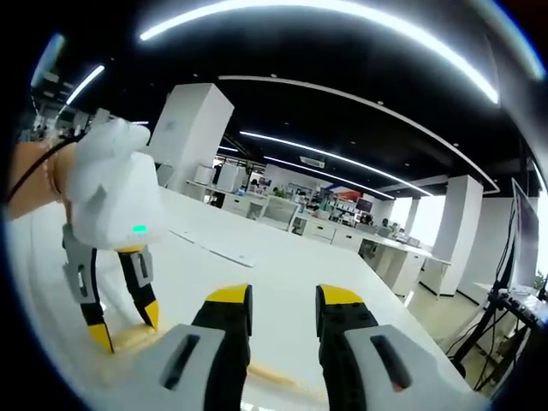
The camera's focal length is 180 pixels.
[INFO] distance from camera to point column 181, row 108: 101.8 inches
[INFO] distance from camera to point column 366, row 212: 171.2 inches
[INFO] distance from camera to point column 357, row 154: 161.4 inches
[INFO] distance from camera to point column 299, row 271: 18.7 inches
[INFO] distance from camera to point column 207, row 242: 18.5 inches
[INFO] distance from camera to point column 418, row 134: 93.7 inches
